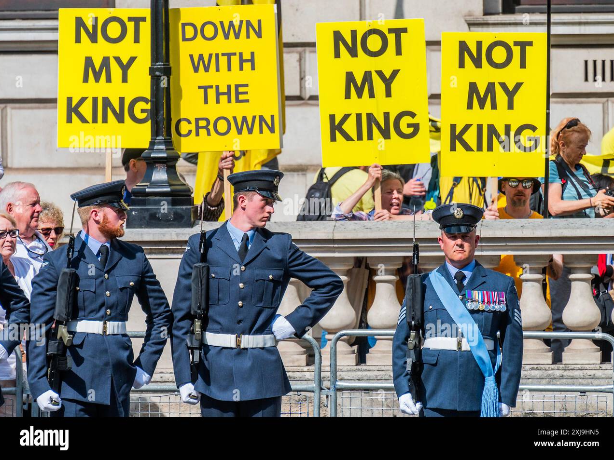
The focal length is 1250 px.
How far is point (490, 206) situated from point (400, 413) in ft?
6.88

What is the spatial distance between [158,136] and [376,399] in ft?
7.88

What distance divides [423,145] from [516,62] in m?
0.94

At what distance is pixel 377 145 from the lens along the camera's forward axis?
8976mm

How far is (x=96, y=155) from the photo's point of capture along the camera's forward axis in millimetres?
13356

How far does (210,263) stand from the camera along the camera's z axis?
6.55 metres

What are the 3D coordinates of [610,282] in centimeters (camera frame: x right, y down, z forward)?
(207, 36, 857)

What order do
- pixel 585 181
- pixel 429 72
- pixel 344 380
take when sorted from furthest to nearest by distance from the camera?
pixel 429 72 → pixel 585 181 → pixel 344 380

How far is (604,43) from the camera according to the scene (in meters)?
12.9

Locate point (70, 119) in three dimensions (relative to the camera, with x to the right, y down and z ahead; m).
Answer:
(-1.71, -0.80, 9.07)

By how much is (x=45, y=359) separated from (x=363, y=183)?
377 centimetres

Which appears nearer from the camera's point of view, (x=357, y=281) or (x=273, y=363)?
(x=273, y=363)

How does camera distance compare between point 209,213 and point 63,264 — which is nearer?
point 63,264

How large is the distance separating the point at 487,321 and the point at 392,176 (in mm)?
2973

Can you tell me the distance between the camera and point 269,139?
9.02 metres

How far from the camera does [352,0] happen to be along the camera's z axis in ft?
42.8

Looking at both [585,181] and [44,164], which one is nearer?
[585,181]

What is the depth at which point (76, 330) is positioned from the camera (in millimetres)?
6428

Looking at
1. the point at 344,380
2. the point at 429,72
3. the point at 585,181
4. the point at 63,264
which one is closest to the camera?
the point at 63,264

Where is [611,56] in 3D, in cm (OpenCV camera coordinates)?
(313, -179, 1289)

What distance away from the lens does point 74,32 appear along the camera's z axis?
9214 millimetres

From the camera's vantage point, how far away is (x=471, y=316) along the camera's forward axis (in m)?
6.33

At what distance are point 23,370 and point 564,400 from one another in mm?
3276
